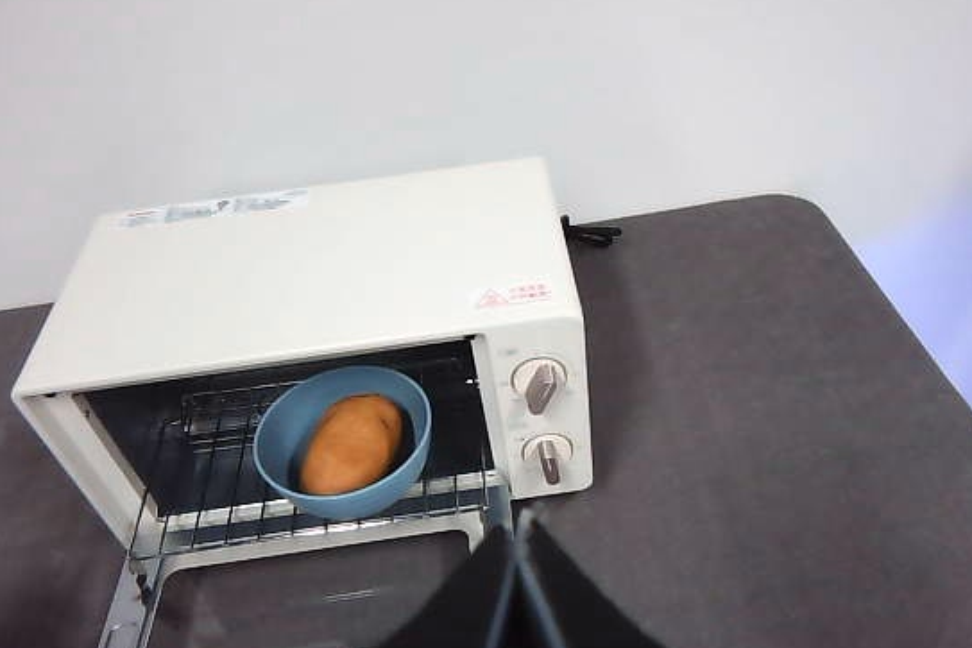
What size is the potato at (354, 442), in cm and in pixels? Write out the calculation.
True size ~ 7.4 cm
Edges: (335, 492), (374, 394)
Size in pixels = sqrt((374 - 335)**2 + (492 - 394)**2) = 105 px
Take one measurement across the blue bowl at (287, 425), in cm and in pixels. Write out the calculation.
True size ~ 11.0 cm
Edges: (342, 369), (342, 520)
Size in pixels = 520 - 369 = 151 px
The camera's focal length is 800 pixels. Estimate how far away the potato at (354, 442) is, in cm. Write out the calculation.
Distance from the camera = focal length * true size / size in pixels = 800 * 7.4 / 105 = 56.4 cm
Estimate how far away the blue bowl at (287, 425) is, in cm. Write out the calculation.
Distance from the camera = focal length * true size / size in pixels = 800 * 11.0 / 151 = 58.3 cm
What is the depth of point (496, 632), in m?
0.099
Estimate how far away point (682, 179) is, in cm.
92.6
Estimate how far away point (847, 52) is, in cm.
84.2
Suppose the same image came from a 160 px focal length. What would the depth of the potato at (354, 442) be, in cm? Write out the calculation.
Distance from the camera = focal length * true size / size in pixels = 160 * 7.4 / 105 = 11.3 cm
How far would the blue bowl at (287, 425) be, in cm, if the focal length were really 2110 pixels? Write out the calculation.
Distance from the camera = focal length * true size / size in pixels = 2110 * 11.0 / 151 = 153.7 cm
